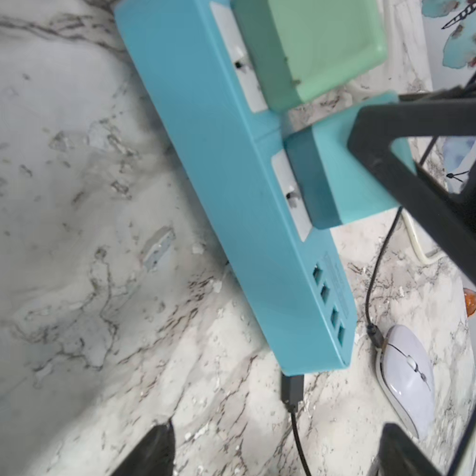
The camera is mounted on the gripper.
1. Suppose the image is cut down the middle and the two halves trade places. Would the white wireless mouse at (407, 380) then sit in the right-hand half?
No
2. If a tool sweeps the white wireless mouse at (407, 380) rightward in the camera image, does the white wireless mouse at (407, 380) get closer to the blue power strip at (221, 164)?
No
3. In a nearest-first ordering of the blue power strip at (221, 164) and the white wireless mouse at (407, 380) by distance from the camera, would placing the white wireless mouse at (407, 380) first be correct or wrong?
Wrong
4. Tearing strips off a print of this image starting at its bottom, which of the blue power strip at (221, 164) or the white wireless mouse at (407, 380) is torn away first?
The white wireless mouse
